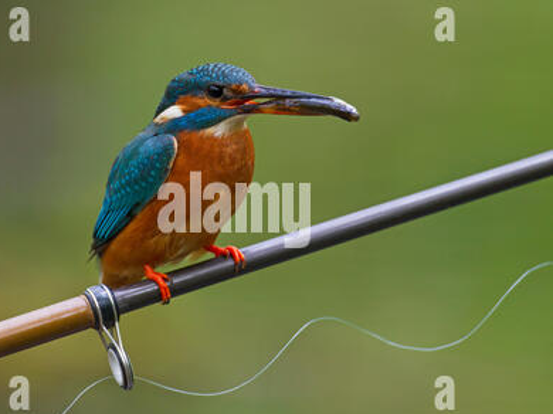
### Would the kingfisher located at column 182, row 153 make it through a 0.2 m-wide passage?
Yep

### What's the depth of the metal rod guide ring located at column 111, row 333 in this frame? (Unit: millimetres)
It's roughly 446 mm from the lens.

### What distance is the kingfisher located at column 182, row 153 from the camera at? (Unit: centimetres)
Close to 48.0 cm.

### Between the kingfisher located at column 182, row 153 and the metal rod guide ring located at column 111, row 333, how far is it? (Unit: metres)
Estimated: 0.081 m.

